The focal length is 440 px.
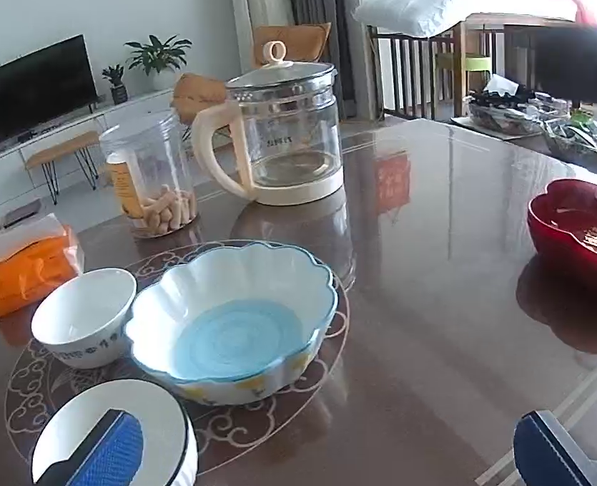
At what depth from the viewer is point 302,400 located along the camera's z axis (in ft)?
1.053

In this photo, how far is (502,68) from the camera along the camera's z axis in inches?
121.59

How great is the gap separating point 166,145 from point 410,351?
414 mm

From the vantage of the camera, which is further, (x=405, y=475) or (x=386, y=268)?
(x=386, y=268)

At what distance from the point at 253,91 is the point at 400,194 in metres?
0.248

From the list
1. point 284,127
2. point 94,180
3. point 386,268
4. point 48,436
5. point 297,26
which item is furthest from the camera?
point 94,180

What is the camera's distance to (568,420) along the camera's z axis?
10.05 inches

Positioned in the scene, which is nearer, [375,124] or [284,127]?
[284,127]

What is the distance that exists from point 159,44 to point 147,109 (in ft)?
1.502

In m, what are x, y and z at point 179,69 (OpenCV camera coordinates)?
(-0.826, -1.206, 2.812)

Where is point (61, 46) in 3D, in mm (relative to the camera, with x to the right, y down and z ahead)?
(-1576, -1331, 2416)

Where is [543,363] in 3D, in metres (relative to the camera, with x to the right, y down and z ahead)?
(0.198, 0.094, 0.307)

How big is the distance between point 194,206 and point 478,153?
0.485 m

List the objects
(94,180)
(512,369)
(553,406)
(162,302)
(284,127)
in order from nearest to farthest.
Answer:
(553,406) < (512,369) < (162,302) < (284,127) < (94,180)

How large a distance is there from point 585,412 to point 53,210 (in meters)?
2.718

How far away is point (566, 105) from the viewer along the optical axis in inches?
40.05

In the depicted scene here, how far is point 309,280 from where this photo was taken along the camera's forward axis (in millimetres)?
389

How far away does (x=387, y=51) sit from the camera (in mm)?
2490

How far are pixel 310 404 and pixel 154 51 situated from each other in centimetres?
293.6

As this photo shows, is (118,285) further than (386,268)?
No

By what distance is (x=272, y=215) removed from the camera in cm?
60.7

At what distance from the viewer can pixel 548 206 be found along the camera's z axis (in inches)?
17.42

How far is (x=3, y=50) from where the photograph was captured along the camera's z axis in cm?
225.7
